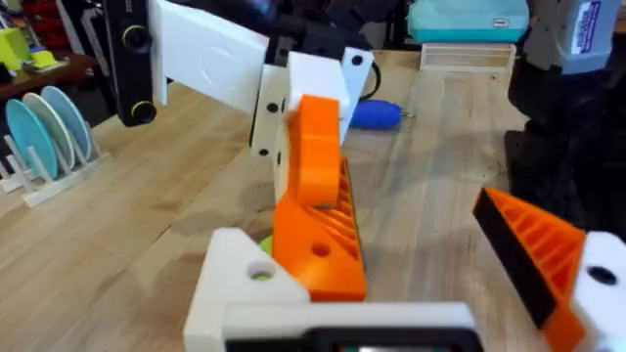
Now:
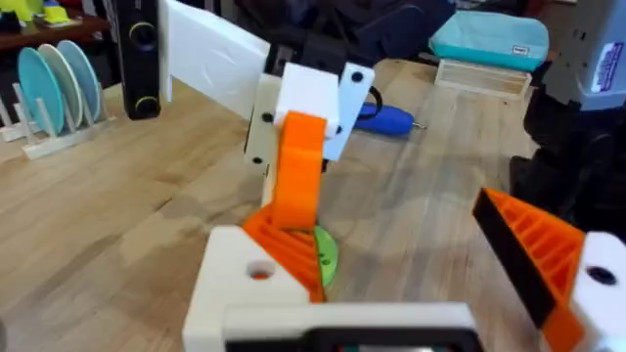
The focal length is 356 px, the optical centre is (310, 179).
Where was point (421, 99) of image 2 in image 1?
[407, 87]
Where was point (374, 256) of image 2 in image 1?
[376, 254]
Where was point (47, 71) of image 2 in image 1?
[33, 119]
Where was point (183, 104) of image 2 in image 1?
[173, 130]
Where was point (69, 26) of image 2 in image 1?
[58, 68]
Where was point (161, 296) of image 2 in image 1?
[170, 324]
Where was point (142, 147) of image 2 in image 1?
[137, 178]
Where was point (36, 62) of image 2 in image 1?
[22, 112]
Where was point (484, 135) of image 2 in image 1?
[475, 113]
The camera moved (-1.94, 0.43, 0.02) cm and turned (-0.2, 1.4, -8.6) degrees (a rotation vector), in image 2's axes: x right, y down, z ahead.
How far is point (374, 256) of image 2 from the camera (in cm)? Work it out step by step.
Same point in image 1: (376, 254)
Lens distortion: small
Without the rotation = (376, 254) rotated by (0.2, -1.4, 8.6) degrees = (355, 261)
Shift in x = 355 − 374 = -19 px
Pixels from centre = 355 − 310 = 45 px
Depth = (focal length × move right − pixels from centre × move ahead) ÷ shift = (356 × (-1.94) − 45 × 0.02) ÷ (-19) = (-690.64 − 0.9) ÷ (-19) = -691.54 ÷ (-19) = 36.4 cm
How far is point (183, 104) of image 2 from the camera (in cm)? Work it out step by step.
Same point in image 1: (173, 130)
Lens distortion: small
Without the rotation = (173, 130) rotated by (0.2, -1.4, 8.6) degrees = (172, 107)
Shift in x = 172 − 183 = -11 px
Pixels from centre = 172 − 310 = -138 px
Depth = (focal length × move right − pixels from centre × move ahead) ÷ shift = (356 × (-1.94) − (-138) × 0.02) ÷ (-11) = (-690.64 − (-2.76)) ÷ (-11) = -687.88 ÷ (-11) = 62.5 cm
